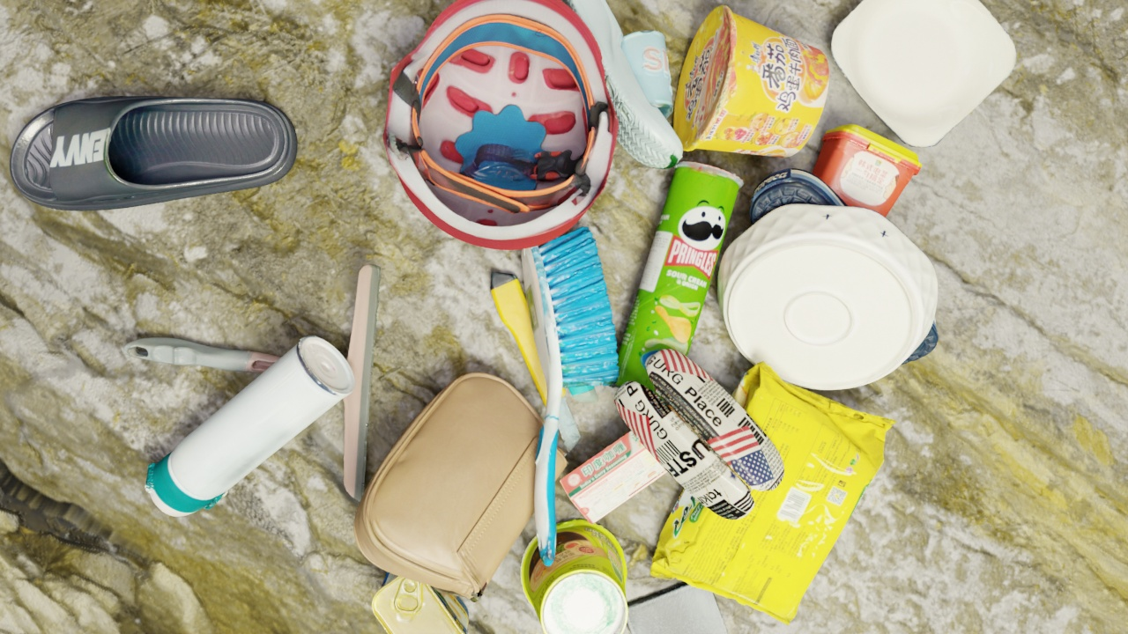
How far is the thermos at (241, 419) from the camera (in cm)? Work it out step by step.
Edge pixels: (157, 507), (341, 353)
Real span across the line of sight ≈ 22.8 cm
Span in the image = √((341 - 157)² + (507 - 353)²) = 240 px
Focal length ≈ 810 px
Distance = focal length × real span / span in the image = 810 × 22.8 / 240 = 77.0 cm
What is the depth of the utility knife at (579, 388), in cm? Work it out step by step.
Edge pixels: (548, 243), (583, 401)
Real span across the line of sight ≈ 16.7 cm
Span in the image = √((583 - 548)² + (401 - 243)²) = 162 px
Distance = focal length × real span / span in the image = 810 × 16.7 / 162 = 83.5 cm
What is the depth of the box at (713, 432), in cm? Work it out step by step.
Edge pixels: (645, 355), (772, 490)
Real span across the line of sight ≈ 17.2 cm
Span in the image = √((772 - 645)² + (490 - 355)²) = 185 px
Distance = focal length × real span / span in the image = 810 × 17.2 / 185 = 75.3 cm
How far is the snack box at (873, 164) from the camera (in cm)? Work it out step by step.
Edge pixels: (822, 137), (910, 180)
Real span across the line of sight ≈ 10.0 cm
Span in the image = √((910 - 822)² + (180 - 137)²) = 98 px
Distance = focal length × real span / span in the image = 810 × 10.0 / 98 = 82.7 cm
